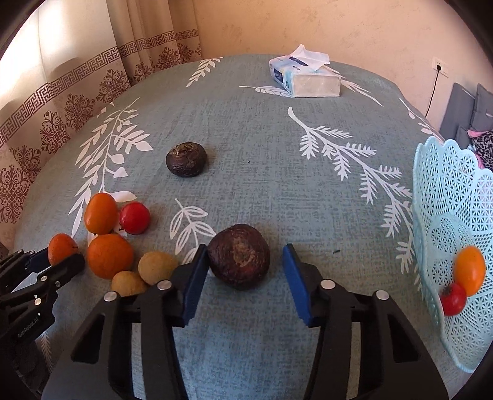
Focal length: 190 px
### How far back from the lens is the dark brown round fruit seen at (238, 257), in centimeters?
10.7

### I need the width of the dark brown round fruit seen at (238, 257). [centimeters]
3.8

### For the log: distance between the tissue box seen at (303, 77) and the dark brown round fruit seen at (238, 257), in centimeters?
27.3

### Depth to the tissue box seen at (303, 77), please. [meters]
0.233

